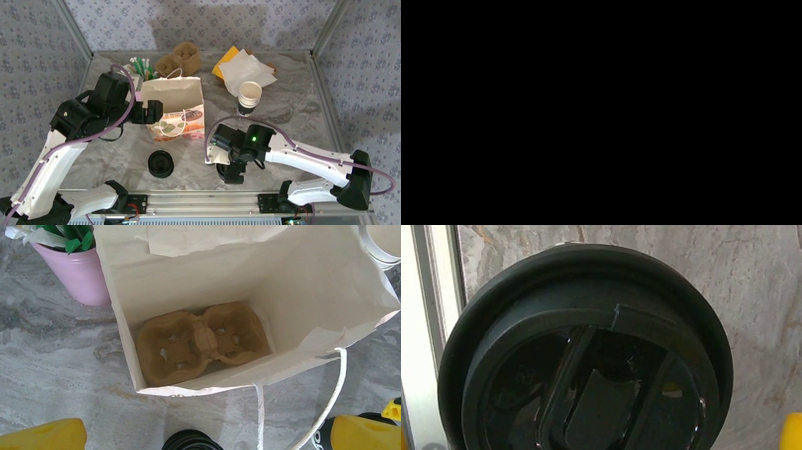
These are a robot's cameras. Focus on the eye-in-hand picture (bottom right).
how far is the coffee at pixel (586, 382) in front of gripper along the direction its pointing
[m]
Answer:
0.012 meters
